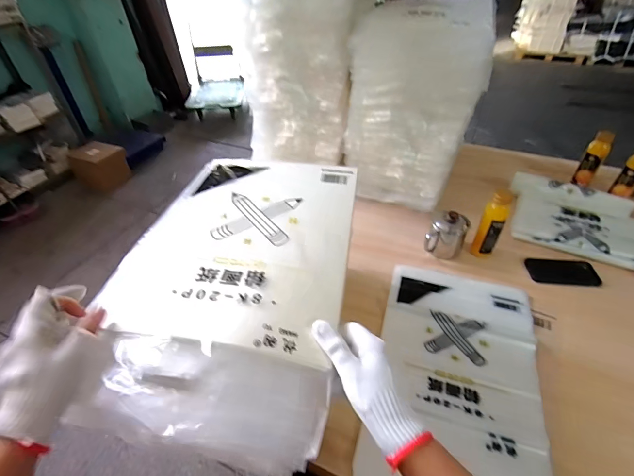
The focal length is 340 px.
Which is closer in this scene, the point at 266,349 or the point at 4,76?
the point at 266,349

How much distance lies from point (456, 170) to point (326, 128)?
1.979ft

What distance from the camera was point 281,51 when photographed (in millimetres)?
785

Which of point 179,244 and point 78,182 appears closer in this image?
point 179,244

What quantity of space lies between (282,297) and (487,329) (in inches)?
19.26

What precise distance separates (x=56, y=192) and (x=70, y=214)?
7.19 inches

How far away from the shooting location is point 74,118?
7.515 ft

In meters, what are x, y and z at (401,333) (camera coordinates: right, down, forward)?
(0.170, 0.193, 0.668)

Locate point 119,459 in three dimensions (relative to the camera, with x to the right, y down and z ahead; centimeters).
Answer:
(-69.7, 78.3, 117.1)

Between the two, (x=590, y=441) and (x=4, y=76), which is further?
(x=4, y=76)

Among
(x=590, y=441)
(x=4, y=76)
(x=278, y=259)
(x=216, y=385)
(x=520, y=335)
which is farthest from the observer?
(x=4, y=76)

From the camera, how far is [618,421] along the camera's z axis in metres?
0.539

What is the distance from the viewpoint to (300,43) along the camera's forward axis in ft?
2.492

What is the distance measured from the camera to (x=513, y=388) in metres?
0.577

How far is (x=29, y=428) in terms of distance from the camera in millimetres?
286

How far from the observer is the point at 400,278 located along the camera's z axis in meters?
0.778

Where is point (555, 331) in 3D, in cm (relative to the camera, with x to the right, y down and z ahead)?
(48.3, 19.0, 67.4)

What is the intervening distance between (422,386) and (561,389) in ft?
0.875

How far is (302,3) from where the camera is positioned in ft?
2.291

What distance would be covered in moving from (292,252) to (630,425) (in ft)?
2.011

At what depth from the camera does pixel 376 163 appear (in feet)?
3.000

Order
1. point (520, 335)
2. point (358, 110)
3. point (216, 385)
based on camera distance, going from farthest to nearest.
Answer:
1. point (358, 110)
2. point (520, 335)
3. point (216, 385)

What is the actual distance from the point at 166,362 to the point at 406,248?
65.9 centimetres
